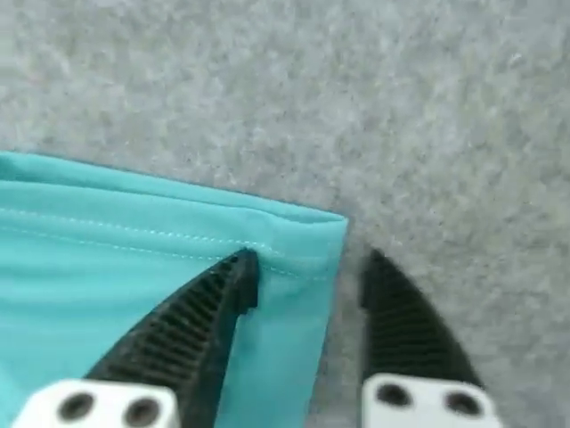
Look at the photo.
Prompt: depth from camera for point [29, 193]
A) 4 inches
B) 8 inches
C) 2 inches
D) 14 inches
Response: A)

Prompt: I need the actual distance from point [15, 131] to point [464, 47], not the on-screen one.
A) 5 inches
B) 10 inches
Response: A)

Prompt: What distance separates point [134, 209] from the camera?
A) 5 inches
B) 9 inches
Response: A)

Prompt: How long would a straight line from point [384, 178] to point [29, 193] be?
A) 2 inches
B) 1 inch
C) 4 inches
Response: C)

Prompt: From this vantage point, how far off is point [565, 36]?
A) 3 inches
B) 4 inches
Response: B)

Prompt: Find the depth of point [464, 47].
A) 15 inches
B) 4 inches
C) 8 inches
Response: B)

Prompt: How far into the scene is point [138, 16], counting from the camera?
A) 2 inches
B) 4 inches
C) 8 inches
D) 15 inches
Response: B)

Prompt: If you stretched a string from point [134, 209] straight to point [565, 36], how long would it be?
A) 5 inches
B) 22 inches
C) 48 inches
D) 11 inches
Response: A)

